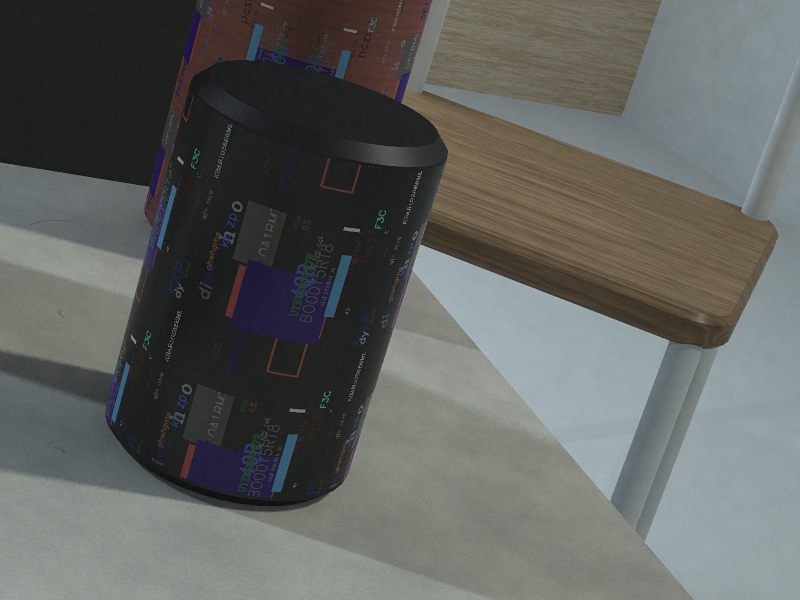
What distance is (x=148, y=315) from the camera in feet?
1.658

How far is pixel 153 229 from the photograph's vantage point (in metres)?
0.511

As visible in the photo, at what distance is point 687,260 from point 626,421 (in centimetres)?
92.2

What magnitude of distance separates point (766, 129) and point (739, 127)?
8.8cm

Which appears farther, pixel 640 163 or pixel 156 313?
pixel 640 163

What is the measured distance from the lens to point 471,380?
65.1 centimetres

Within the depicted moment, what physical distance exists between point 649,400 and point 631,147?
2626 mm

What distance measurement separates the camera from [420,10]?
2.167ft

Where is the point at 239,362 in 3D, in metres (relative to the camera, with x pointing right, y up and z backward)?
(-0.043, -0.017, -0.492)

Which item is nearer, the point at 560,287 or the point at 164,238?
the point at 164,238

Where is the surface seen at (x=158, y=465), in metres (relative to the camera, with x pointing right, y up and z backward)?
(-0.067, -0.046, -0.507)

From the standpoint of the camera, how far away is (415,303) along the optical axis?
70.9 cm

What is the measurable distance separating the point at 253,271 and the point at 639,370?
226.7 centimetres

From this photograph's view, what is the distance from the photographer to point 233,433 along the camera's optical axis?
1.637ft

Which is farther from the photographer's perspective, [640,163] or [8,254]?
[640,163]

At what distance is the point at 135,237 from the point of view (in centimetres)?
68.7

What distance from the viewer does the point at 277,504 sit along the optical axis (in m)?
0.515
